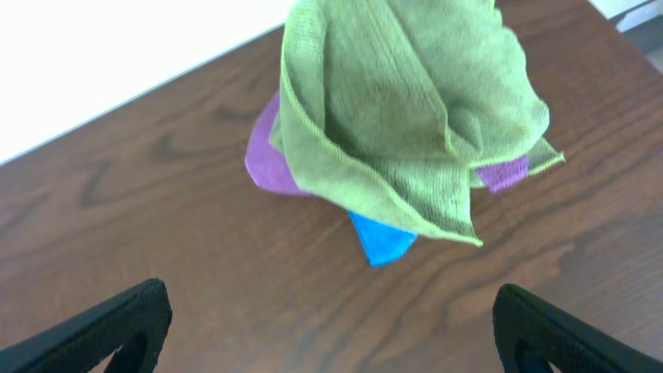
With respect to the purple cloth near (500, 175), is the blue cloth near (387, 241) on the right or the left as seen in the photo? left
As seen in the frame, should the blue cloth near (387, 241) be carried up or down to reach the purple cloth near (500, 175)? up
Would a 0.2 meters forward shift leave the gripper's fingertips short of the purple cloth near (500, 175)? nope
